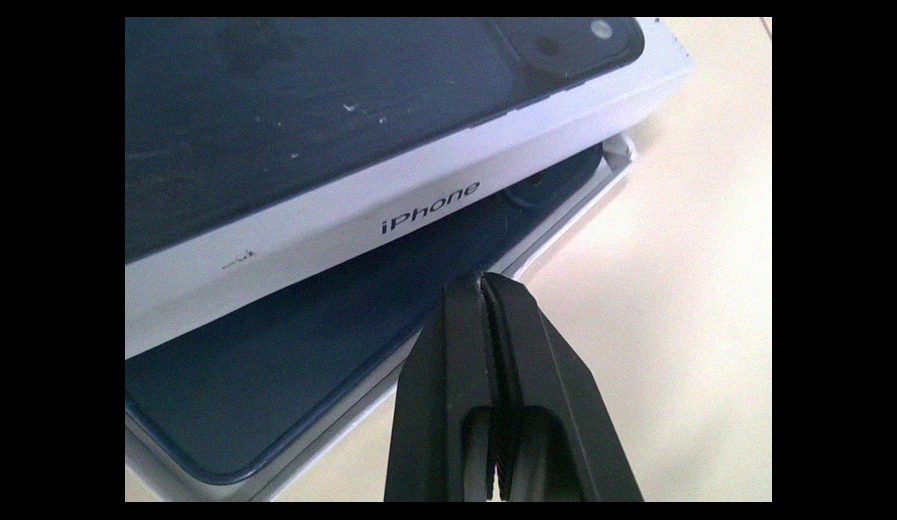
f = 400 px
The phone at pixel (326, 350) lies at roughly 107 mm from the camera.
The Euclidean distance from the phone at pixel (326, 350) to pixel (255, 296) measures 26 mm.
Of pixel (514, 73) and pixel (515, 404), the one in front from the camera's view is pixel (515, 404).
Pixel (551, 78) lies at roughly 100 mm from the camera.
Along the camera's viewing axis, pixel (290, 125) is 79 mm out.
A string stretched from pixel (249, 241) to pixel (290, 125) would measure 24 mm.
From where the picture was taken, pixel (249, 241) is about 76 mm away.
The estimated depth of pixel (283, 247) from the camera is 81 mm.
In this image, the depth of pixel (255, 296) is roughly 89 mm.
